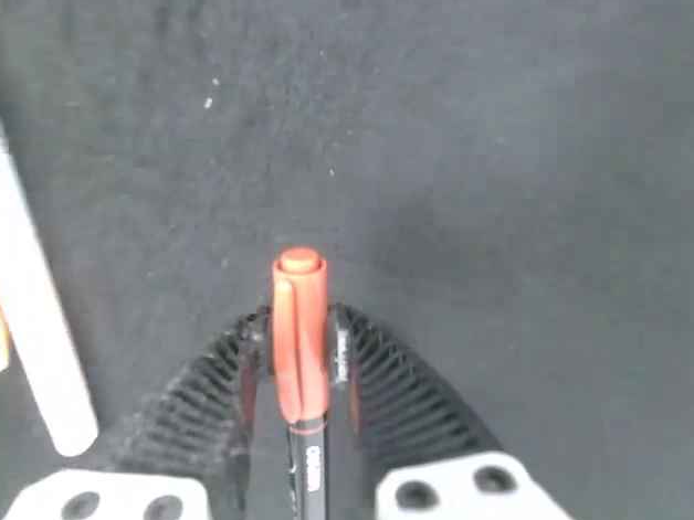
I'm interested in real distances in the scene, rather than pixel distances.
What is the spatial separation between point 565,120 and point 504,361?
0.087 m

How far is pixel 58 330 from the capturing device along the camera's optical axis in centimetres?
16.0

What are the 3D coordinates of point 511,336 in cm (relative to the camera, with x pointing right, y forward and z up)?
(6.0, 18.5, -2.8)

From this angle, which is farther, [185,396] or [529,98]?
[529,98]

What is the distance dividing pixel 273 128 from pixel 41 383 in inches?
4.39

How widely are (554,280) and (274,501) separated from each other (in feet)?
0.436

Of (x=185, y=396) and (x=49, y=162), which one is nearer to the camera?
(x=185, y=396)

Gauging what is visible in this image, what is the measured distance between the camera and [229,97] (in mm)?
150

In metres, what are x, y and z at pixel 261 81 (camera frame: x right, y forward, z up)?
(-0.026, 0.150, 0.054)

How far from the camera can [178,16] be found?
142 millimetres

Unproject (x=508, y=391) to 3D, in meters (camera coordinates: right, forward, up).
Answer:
(0.061, 0.192, -0.050)

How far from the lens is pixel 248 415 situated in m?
0.097

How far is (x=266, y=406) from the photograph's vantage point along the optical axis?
180 mm

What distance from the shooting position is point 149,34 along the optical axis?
143 mm

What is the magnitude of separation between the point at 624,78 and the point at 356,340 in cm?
12.5

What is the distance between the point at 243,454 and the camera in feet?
0.296

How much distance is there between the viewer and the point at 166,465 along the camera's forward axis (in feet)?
0.263

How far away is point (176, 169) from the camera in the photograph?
15.5cm

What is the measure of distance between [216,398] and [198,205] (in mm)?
80

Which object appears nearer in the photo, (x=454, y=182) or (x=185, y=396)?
(x=185, y=396)

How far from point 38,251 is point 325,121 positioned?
9.7 centimetres
